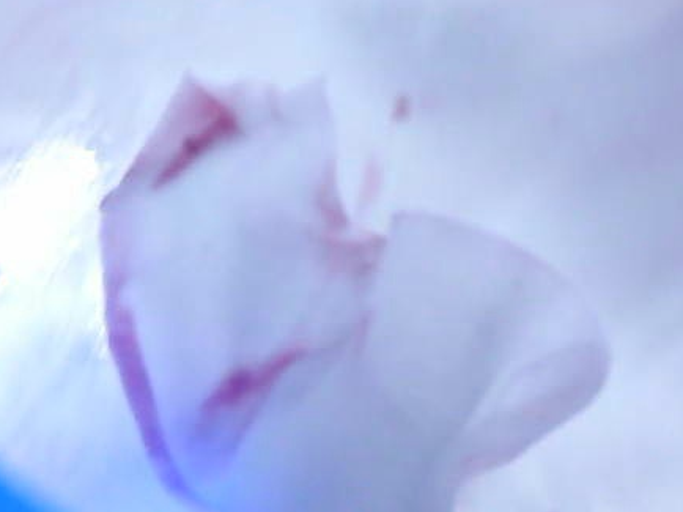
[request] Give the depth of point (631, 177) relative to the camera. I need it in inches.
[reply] Around 7 in
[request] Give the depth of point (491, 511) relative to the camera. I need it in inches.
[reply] Around 9 in
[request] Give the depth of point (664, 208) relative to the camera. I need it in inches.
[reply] Around 7 in
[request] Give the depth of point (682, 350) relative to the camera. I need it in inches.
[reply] Around 8 in
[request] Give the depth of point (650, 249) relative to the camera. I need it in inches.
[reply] Around 8 in
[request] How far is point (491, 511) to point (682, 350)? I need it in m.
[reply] Around 0.08 m
